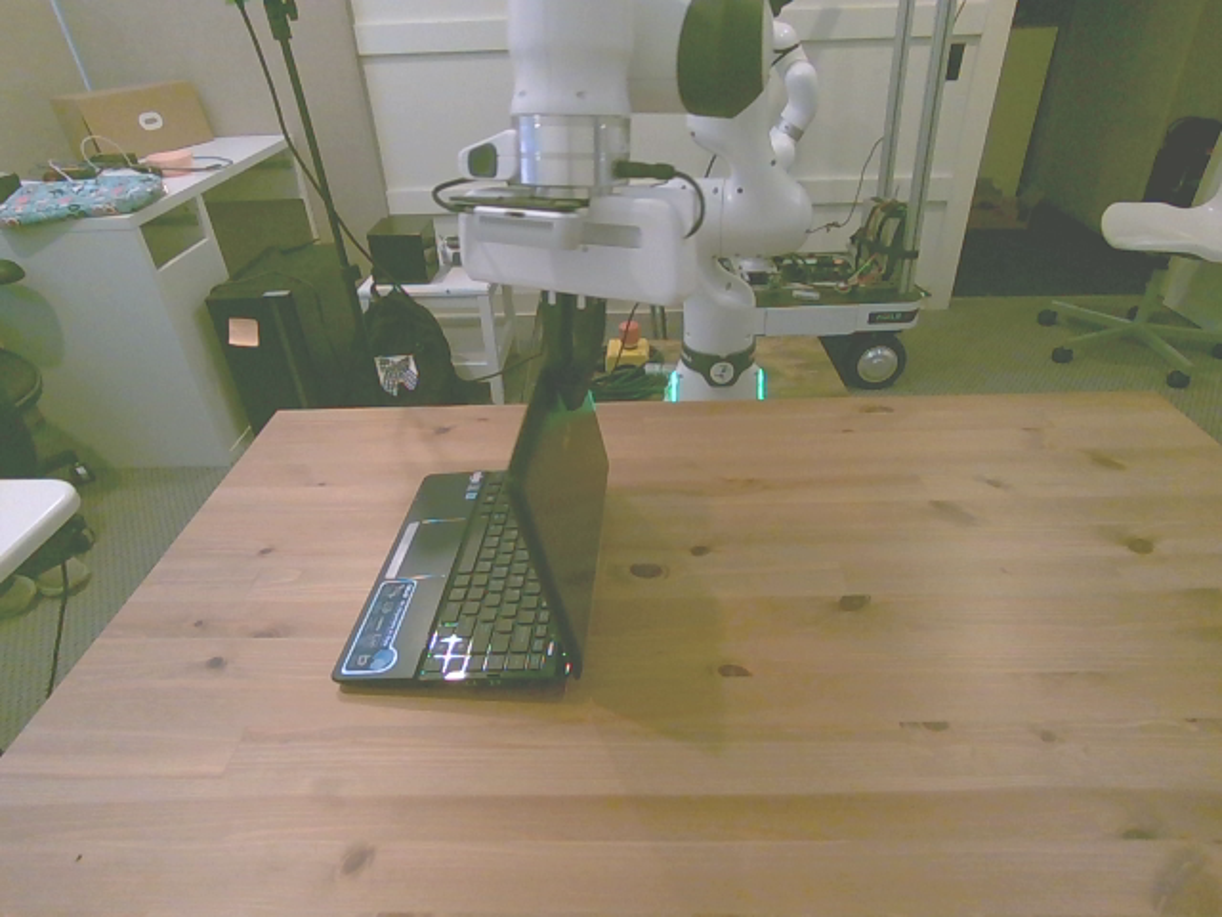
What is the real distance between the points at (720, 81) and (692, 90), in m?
0.02
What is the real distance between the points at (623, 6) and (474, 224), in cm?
19.1
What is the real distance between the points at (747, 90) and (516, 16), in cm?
17.7
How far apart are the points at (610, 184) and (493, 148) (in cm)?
9.2
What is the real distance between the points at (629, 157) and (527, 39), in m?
0.10
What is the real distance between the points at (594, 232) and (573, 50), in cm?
11.7
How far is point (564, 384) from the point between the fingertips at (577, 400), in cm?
2.0
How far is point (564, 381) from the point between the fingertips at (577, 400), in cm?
2.3
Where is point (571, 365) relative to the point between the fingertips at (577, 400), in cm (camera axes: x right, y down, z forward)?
-0.4, -2.6, -2.4
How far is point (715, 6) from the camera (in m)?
0.52
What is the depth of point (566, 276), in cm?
57.0
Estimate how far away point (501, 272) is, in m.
0.60
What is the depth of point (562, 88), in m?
0.50
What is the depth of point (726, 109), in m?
0.57
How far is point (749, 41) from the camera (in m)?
0.53
